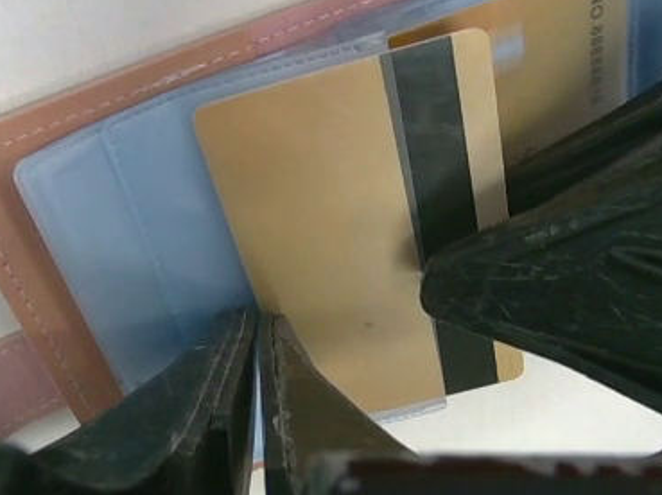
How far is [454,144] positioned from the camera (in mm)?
133

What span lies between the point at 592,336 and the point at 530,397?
0.272ft

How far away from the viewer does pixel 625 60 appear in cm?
15.4

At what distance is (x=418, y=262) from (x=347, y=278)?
0.59 inches

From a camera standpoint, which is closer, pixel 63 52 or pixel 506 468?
pixel 506 468

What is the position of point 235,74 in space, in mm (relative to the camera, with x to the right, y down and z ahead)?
(-17, -30, 122)

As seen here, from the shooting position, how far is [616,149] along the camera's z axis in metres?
0.136

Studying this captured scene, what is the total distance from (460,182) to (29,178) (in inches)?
3.11

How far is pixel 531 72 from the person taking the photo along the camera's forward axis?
0.145 m

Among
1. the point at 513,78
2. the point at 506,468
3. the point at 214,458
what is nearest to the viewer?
the point at 506,468

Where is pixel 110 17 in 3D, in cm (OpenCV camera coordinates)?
(-3.7, -3.8, 11.4)

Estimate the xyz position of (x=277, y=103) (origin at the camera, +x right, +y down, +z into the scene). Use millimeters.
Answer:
(-10, -25, 122)

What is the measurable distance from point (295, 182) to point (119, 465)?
0.237 ft

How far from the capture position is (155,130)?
0.392 feet

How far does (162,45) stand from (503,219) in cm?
7.5

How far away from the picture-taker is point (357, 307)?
0.483 ft

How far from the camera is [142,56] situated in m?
0.119

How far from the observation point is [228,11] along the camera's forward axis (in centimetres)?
12.1

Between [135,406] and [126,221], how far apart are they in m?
0.045

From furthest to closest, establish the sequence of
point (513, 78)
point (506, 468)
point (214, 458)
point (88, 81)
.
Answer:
point (513, 78)
point (88, 81)
point (214, 458)
point (506, 468)

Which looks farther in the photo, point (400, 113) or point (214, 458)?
point (400, 113)

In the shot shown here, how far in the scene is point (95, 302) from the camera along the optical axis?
129mm
